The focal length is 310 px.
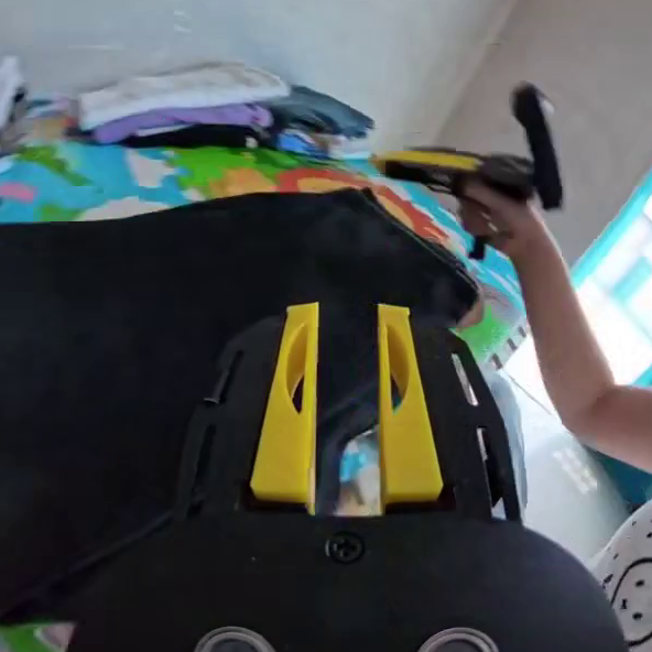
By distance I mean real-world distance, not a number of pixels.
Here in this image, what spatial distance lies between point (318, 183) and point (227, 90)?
0.993ft

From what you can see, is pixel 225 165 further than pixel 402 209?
No

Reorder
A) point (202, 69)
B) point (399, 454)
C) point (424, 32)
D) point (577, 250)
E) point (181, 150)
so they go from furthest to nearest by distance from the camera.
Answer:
1. point (577, 250)
2. point (424, 32)
3. point (202, 69)
4. point (181, 150)
5. point (399, 454)

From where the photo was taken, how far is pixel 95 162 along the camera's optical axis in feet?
1.324

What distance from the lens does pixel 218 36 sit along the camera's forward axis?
622 mm

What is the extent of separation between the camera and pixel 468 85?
1.325 meters

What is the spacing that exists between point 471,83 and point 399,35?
0.700m

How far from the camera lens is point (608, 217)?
3.512 feet

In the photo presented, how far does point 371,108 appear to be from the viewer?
1.185 metres

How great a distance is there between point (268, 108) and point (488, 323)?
687mm

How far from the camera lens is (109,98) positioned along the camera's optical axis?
0.422 m

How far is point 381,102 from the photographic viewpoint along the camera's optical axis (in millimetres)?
1184

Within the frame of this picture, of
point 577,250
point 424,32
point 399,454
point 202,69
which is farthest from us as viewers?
point 577,250

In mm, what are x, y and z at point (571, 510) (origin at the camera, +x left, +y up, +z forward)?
(-1214, -981, 1114)

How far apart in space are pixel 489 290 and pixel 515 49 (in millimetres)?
1630

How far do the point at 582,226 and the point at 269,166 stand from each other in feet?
5.081

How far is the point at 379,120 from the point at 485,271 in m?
1.077

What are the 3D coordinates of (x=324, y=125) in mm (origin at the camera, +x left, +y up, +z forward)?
(13, 507, 687)

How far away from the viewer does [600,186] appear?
104.4cm

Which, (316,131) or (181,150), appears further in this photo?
(316,131)

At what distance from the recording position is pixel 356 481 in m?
0.250

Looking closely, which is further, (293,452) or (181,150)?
(181,150)

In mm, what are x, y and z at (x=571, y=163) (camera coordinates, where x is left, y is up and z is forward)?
(-1226, 806, 1112)
